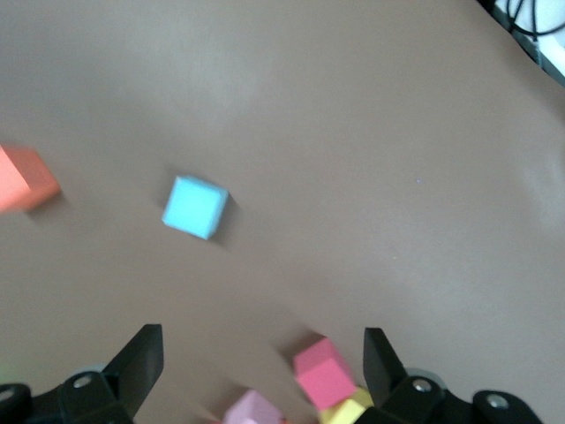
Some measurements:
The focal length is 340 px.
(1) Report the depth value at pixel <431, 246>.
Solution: Maybe 19.6 inches.
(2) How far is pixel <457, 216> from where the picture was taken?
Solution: Close to 19.4 inches.
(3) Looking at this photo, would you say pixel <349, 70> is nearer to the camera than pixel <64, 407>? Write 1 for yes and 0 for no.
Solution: 0
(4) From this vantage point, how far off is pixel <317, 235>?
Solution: Depth: 19.5 inches.
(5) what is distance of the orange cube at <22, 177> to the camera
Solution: The orange cube at <22, 177> sits about 17.0 inches away.
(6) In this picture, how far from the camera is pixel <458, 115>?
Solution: I'd estimate 18.7 inches.
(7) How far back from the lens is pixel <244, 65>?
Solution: Somewhere near 18.4 inches.
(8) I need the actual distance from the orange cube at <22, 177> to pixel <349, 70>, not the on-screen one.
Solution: About 17.7 inches.
